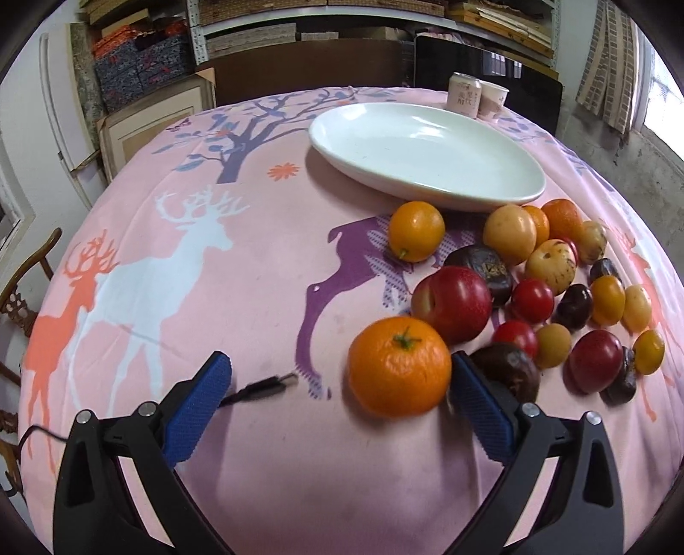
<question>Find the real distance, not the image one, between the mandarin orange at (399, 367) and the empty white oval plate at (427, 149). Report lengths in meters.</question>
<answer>About 0.265 m</answer>
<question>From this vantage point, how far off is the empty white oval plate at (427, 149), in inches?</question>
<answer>About 10.4 in</answer>
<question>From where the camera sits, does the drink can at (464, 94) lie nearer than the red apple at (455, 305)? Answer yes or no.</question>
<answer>No</answer>
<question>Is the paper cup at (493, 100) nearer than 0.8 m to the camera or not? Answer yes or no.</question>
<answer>Yes</answer>
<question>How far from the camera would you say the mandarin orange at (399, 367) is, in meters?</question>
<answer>About 0.090 m</answer>
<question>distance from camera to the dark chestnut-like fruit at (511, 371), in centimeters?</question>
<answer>About 8.3 cm</answer>
